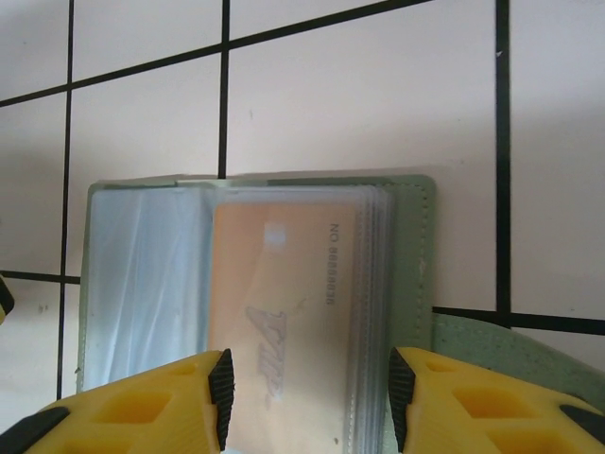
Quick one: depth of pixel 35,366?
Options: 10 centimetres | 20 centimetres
20 centimetres
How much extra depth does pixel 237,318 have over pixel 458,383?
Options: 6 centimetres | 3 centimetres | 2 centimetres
6 centimetres
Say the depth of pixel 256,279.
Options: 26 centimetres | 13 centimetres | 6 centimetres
13 centimetres
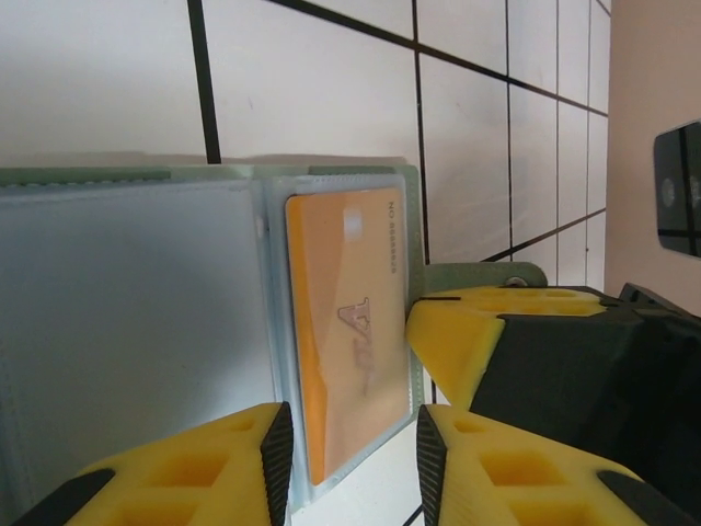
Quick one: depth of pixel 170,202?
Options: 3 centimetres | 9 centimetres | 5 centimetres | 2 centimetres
9 centimetres
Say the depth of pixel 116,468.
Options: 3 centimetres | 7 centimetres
7 centimetres
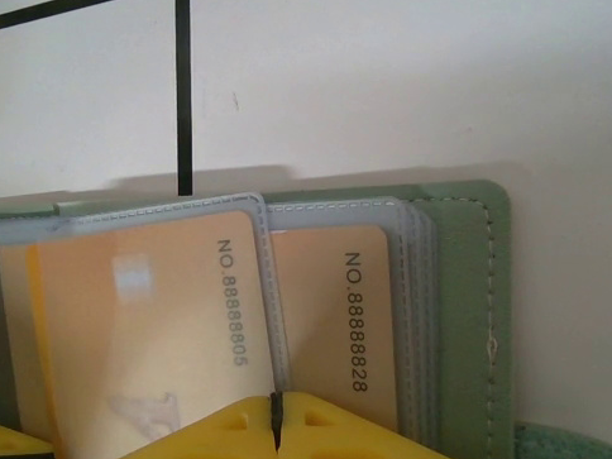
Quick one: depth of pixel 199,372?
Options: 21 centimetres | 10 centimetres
10 centimetres
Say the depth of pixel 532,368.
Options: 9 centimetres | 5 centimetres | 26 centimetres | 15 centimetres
9 centimetres
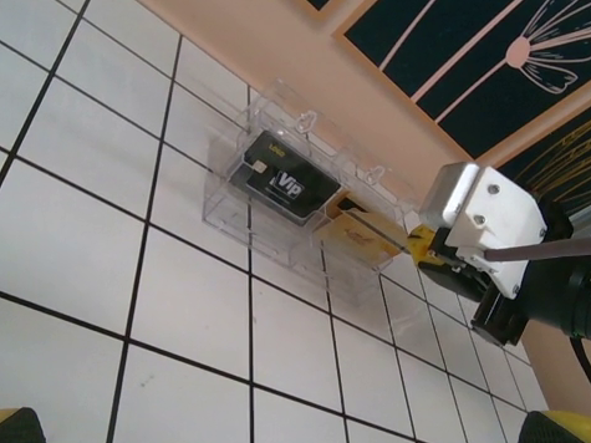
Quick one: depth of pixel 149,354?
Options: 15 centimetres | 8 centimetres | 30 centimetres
30 centimetres
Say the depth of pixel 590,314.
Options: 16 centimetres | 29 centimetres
29 centimetres
